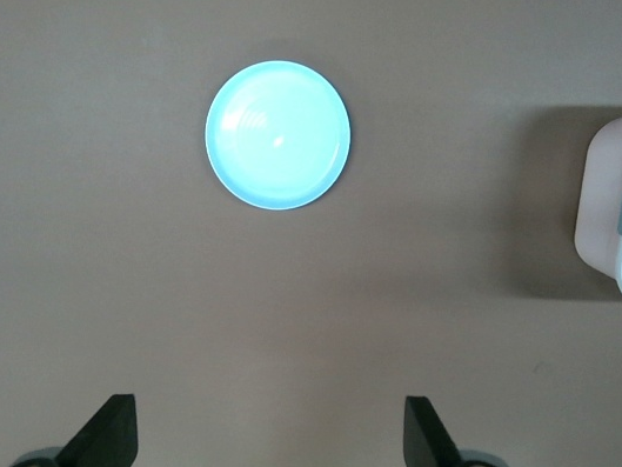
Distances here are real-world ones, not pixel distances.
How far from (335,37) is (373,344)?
414 mm

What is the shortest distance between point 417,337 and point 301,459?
0.261 meters

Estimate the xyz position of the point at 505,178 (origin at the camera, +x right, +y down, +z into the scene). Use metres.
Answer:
(0.255, -0.073, 0.608)

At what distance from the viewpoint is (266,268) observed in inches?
24.85

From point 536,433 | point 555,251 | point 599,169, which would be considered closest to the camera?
point 599,169

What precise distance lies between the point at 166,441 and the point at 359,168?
50.0 centimetres

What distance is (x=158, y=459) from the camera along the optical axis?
0.686 metres

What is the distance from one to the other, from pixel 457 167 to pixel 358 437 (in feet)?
1.366

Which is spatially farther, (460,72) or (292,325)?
(292,325)

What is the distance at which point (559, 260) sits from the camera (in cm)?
62.6

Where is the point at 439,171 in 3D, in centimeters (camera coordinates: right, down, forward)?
(16.8, -8.2, 60.7)

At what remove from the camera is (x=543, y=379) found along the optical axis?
0.656 m

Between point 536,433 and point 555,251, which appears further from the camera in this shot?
point 536,433

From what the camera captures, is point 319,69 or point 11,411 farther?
point 11,411

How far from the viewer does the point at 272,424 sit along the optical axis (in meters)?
0.672

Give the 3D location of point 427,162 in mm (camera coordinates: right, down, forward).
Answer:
(152, -92, 605)

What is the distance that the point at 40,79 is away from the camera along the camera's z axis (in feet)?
1.937

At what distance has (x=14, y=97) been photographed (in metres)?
0.594

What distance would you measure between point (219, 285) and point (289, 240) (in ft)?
0.389

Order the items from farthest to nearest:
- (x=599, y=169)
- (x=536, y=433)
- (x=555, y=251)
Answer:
1. (x=536, y=433)
2. (x=555, y=251)
3. (x=599, y=169)

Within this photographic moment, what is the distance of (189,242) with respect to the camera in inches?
24.64

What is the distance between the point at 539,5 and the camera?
57.1 cm

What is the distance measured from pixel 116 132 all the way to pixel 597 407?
0.782m
